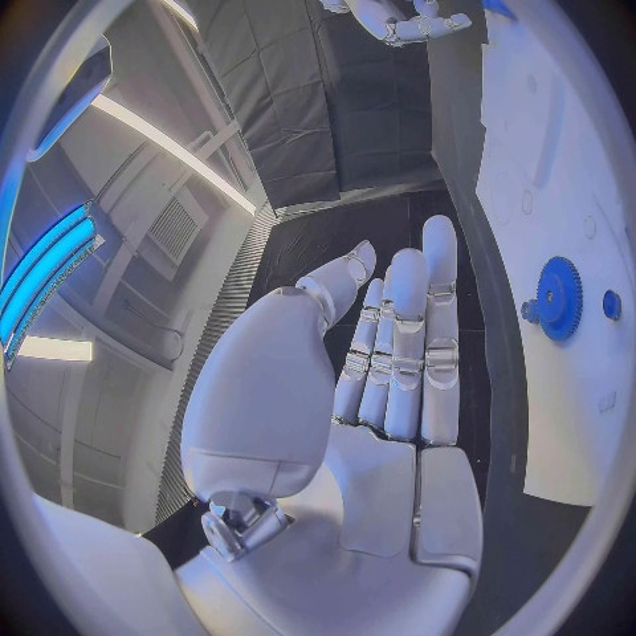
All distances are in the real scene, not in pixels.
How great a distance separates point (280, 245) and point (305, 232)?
0.207 metres

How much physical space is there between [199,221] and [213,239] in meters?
0.229

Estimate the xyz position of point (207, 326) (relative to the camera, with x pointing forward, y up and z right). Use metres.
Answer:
(1.260, -0.044, -0.898)

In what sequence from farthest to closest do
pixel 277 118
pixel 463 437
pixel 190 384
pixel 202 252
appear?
pixel 202 252 → pixel 190 384 → pixel 277 118 → pixel 463 437

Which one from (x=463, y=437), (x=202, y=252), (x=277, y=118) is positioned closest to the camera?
(x=463, y=437)

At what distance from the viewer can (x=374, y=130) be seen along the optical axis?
796mm

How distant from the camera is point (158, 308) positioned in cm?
130.2

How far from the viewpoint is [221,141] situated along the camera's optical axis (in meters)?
1.466

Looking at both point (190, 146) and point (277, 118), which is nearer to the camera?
point (277, 118)

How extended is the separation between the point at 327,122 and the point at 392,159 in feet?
1.416

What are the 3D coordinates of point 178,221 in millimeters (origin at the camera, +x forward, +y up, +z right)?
(1357, 773, -1415)

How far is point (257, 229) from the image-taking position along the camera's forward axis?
1548 millimetres

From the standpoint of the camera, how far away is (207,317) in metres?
1.272

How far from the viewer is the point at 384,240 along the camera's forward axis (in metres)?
0.897

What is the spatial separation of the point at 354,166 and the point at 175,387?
5.939 feet

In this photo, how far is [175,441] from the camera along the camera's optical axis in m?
0.901

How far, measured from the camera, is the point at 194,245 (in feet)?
5.186

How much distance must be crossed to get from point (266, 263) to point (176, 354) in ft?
3.191

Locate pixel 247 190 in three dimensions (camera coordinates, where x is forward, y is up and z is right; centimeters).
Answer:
(222.8, 149.5, -107.0)

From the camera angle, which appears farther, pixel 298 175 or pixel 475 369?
pixel 298 175

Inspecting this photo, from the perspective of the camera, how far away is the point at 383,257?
858 millimetres

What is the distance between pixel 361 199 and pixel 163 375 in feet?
6.131

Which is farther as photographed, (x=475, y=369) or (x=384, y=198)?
(x=384, y=198)
